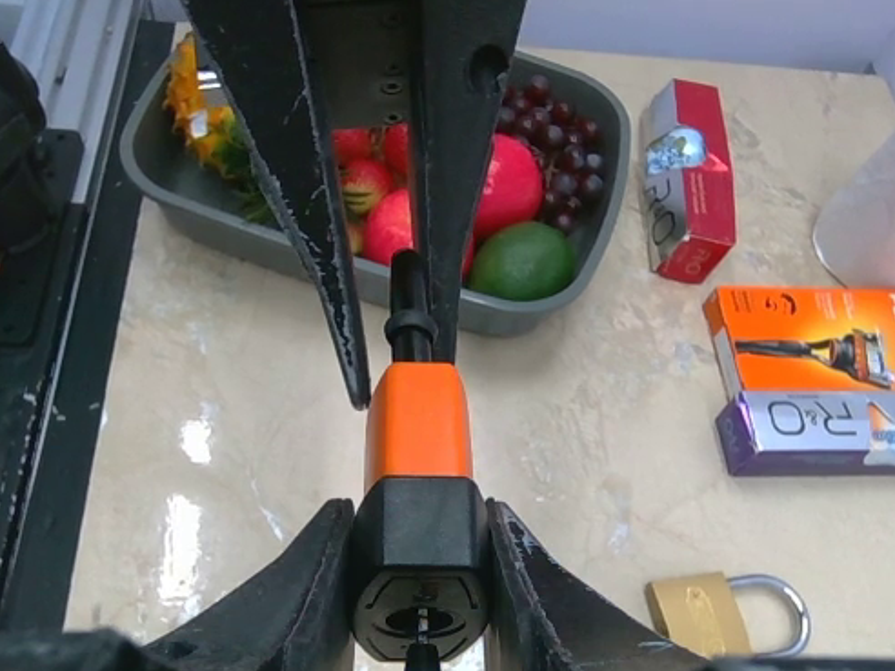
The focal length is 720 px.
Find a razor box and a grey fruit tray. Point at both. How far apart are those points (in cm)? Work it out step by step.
Razor box: pixel (772, 433), depth ≈ 47.3 cm
Grey fruit tray: pixel (210, 220), depth ≈ 48.1 cm
Gap across the image ≈ 40.2 cm
Depth gap = 48.1 - 47.3 = 0.8 cm
Distance = √(gap across the image² + depth gap²) = √(40.2² + 0.8²) = 40.2 cm
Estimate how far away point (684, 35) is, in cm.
70.6
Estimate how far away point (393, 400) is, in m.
0.123
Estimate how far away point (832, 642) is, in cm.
45.8
